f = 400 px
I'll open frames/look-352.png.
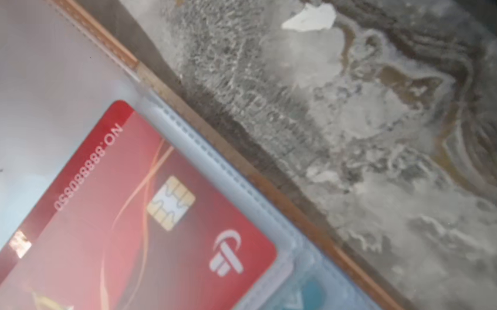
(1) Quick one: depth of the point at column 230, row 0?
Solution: 112 millimeters.
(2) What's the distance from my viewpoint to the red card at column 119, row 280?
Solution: 95 millimeters.
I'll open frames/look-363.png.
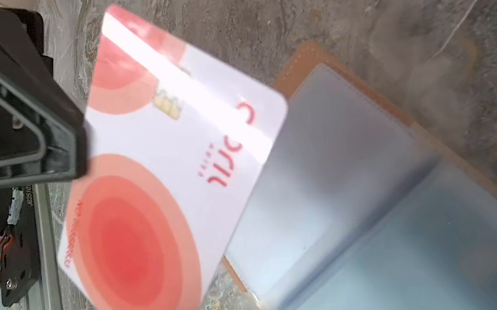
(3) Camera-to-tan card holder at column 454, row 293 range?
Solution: 147 millimeters.
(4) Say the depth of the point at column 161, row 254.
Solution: 101 millimeters.
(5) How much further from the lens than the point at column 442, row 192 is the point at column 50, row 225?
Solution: 198 millimeters.
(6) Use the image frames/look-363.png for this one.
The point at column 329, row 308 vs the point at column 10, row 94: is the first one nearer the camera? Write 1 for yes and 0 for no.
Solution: 0
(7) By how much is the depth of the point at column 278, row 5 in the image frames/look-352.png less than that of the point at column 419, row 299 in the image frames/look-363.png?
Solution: 42 millimeters.
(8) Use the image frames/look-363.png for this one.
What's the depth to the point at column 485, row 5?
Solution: 173 millimeters.
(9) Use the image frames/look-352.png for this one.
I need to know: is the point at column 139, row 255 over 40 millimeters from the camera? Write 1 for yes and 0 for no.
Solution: 1
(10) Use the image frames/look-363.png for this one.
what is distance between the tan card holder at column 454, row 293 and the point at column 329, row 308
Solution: 44 millimeters.
